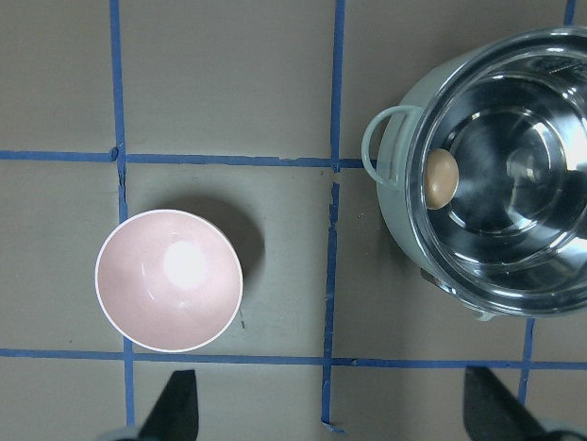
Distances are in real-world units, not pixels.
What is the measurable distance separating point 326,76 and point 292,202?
0.466ft

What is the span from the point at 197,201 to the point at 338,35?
238mm

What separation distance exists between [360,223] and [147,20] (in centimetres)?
31.9

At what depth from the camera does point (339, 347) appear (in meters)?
0.53

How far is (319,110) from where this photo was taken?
1.581 feet

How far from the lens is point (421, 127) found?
0.36 metres

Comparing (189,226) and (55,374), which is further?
(55,374)

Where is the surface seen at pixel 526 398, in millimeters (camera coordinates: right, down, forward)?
(286, 220, 536)

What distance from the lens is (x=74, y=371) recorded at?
1.749ft

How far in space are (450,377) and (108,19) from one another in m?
0.57

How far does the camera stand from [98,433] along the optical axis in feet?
1.79

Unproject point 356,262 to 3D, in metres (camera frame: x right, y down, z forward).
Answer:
(0.073, 0.048, 0.509)

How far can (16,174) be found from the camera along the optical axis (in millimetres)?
494

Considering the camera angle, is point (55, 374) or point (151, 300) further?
point (55, 374)

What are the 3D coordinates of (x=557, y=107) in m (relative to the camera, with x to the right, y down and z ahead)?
(0.261, -0.112, 0.432)

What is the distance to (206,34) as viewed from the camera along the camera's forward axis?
46.9 cm

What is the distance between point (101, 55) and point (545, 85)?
1.490 feet

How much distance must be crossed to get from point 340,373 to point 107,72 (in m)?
0.44

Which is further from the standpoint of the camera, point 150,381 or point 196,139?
point 150,381

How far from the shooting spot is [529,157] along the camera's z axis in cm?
45.4

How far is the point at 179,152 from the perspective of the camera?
490 millimetres
